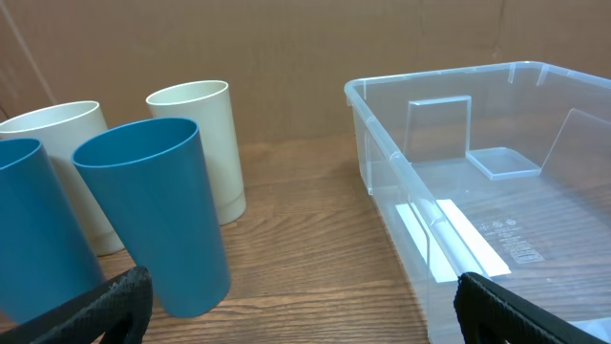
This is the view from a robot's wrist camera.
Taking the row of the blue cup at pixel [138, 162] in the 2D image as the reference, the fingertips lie below it.
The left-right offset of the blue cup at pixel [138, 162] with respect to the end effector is 10.9 centimeters to the left.
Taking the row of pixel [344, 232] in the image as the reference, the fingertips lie below it.
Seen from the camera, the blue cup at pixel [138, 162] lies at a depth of 20.0 centimeters.
